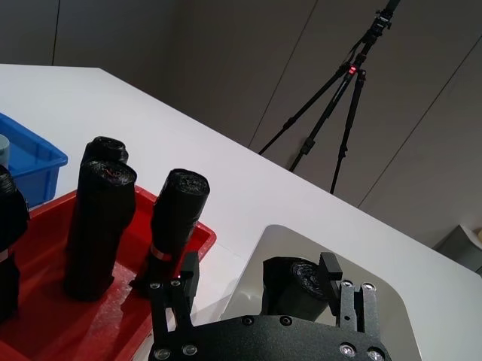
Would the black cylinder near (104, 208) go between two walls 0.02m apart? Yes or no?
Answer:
no
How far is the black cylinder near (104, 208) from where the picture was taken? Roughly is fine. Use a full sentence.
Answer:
Relative to the camera, the black cylinder near (104, 208) sits at a depth of 0.26m.
